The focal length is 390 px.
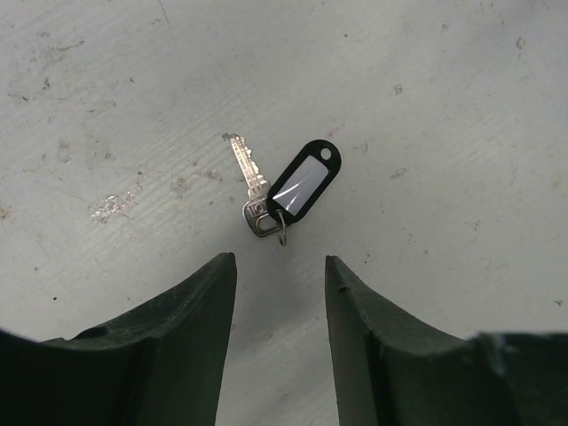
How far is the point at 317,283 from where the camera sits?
0.20 m

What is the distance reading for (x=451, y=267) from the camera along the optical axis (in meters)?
0.21

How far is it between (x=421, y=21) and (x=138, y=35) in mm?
146

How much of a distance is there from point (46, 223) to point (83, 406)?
161mm

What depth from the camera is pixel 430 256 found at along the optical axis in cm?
20.9

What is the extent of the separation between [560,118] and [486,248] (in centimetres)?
8.8

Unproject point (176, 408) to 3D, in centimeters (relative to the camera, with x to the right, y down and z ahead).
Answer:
(-2.1, 3.9, 7.6)

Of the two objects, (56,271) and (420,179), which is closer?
(56,271)

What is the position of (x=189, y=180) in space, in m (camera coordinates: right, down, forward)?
(-0.047, -0.016, 0.191)

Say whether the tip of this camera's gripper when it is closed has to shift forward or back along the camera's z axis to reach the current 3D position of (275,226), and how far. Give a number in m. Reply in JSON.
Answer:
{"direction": "forward", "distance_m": 0.047}

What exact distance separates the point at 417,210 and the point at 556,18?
13.8cm

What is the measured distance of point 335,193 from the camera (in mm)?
201

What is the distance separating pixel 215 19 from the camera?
0.19 metres

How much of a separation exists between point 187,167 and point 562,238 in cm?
21.6

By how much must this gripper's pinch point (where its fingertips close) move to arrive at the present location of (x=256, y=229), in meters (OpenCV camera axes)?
(-0.012, -0.010, 0.046)

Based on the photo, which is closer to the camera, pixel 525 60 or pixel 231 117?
pixel 231 117

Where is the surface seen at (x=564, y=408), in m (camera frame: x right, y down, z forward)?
(0.022, 0.015, 0.029)

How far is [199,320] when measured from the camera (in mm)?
91

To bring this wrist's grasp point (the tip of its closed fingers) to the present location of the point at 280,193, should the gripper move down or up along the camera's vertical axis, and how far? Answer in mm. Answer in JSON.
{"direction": "up", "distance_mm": 29}

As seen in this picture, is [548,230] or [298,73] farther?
[548,230]

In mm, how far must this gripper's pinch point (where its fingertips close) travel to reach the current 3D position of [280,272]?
50

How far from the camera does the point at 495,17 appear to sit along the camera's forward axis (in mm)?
210

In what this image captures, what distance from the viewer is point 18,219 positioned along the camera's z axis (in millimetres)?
181

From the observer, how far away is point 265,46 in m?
0.20
